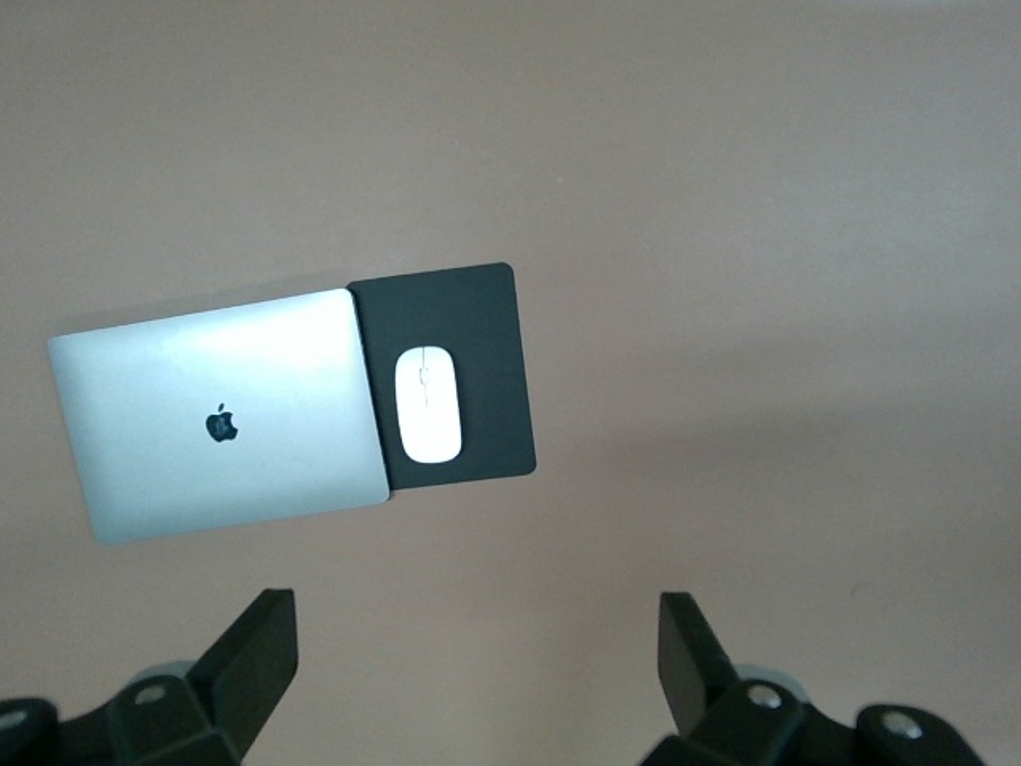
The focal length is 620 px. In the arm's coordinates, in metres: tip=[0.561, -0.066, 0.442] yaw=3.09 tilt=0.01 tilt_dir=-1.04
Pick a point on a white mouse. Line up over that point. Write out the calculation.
White mouse: pixel (423, 375)
Spot straight below the gripper: (508, 418)
Error right in the picture ≈ -0.079 m
Error up in the picture ≈ 0.044 m
Picture right, in the arm's axes = (cos(yaw), sin(yaw)) = (cos(3.09), sin(3.09)) = (-0.999, 0.052)
Picture up, in the arm's axes = (-sin(yaw), cos(yaw)) = (-0.052, -0.999)
Move = error right · picture right + error up · picture up = -0.079 · (-0.999, 0.052) + 0.044 · (-0.052, -0.999) = (0.077, -0.048) m
Goal = tip + move = (0.561, -0.066) + (0.077, -0.048) = (0.638, -0.114) m
Length of the move = √(0.077² + (-0.048)²) = 0.091 m
Lined up before the move (within 0.02 m)? 0.091 ≥ 0.02, so no
